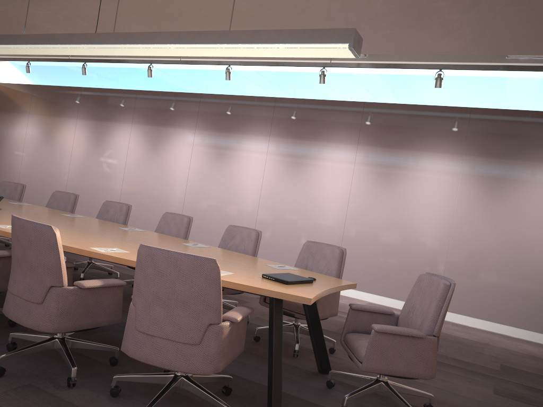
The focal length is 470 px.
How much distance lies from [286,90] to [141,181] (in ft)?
10.9

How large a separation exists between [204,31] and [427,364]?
2.93 meters

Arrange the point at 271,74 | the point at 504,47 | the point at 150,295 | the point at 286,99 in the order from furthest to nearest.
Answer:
the point at 271,74 > the point at 286,99 > the point at 504,47 > the point at 150,295

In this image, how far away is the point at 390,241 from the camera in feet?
23.1

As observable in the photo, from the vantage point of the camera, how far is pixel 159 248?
2455 mm

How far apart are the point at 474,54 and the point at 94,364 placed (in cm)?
450

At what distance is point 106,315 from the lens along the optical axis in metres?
3.00

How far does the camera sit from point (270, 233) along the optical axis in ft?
26.0

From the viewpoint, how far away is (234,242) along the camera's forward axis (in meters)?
5.08

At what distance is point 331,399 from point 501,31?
11.3ft

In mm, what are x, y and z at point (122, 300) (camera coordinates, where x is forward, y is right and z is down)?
(3091, -981, 636)

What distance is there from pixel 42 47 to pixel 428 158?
16.9 feet

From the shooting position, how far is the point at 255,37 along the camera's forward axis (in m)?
3.53

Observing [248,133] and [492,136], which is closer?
[492,136]

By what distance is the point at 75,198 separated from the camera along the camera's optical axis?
20.8ft

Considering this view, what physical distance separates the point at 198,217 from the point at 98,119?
3.27m

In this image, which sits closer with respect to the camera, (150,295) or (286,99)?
(150,295)

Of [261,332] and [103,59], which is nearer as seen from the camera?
[261,332]

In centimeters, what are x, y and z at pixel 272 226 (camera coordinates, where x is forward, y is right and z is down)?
(792, 1, 39)

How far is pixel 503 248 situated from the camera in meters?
6.39

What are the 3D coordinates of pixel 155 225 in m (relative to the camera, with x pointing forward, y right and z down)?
(8.99, -2.23, 0.42)

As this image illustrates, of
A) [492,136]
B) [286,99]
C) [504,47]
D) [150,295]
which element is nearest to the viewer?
[150,295]

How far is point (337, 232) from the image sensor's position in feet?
24.3
